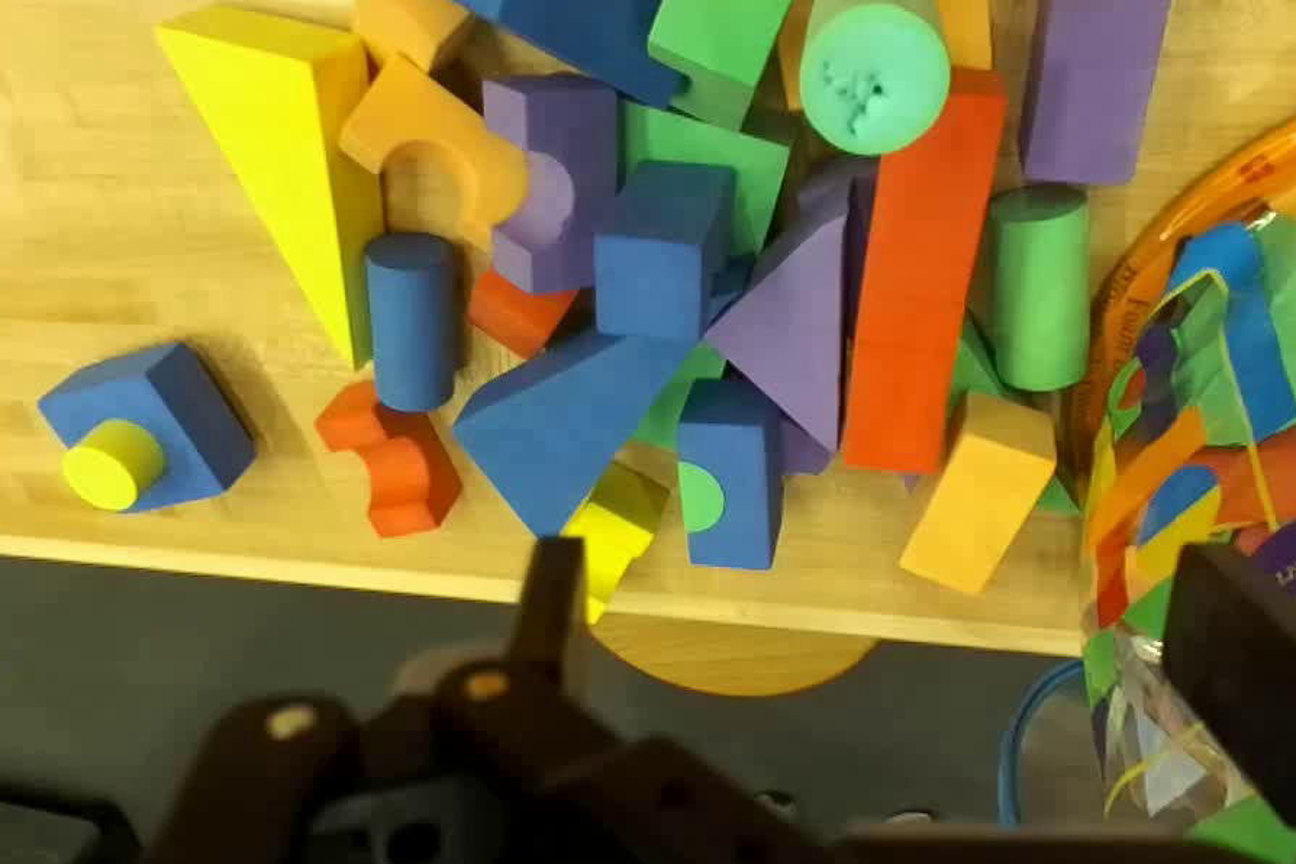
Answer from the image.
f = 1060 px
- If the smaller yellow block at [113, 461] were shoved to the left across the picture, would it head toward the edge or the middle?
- the edge
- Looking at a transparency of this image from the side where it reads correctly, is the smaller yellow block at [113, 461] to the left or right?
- left
